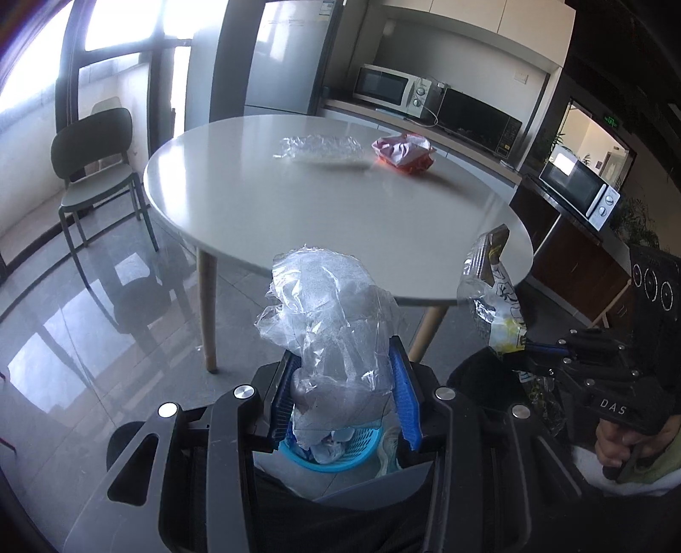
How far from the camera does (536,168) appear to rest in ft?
4.24

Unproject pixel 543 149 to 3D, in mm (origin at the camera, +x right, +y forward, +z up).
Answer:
(1403, 1259, 927)

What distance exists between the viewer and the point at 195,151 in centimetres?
35.3

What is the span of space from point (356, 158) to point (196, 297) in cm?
93.1

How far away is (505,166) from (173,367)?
167.4cm

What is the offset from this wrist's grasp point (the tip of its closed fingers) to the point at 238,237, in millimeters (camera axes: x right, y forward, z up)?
(-93, 87, 74)

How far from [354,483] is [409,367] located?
2.681 ft

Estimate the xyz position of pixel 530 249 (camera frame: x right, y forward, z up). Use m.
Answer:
(0.328, 0.372, 0.056)

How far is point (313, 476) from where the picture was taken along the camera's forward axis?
63.9 centimetres

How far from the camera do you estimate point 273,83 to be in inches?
46.99

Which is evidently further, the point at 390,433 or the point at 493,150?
the point at 493,150

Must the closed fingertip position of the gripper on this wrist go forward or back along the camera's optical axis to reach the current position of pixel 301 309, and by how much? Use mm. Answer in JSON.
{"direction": "back", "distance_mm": 22}

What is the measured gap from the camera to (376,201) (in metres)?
0.33

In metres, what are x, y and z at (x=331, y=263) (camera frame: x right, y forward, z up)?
(-0.006, 0.127, 0.009)

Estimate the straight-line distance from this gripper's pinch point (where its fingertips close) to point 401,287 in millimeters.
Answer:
103

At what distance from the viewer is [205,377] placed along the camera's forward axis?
2.566ft

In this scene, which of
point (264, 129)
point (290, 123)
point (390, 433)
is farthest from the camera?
point (390, 433)

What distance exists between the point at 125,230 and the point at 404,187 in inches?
65.40

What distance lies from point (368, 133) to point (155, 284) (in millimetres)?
1098

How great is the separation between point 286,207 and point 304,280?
0.17 meters

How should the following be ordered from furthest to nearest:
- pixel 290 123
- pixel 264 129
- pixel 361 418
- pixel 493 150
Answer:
pixel 493 150 → pixel 290 123 → pixel 264 129 → pixel 361 418

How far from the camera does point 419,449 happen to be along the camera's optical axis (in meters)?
0.06

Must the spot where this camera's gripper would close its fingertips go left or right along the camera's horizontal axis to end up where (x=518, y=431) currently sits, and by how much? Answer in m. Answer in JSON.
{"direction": "right", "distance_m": 0.052}

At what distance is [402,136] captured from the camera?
447 millimetres

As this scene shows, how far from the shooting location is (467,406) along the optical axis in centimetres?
7.1

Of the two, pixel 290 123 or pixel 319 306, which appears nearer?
pixel 319 306

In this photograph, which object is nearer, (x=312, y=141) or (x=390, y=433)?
(x=312, y=141)
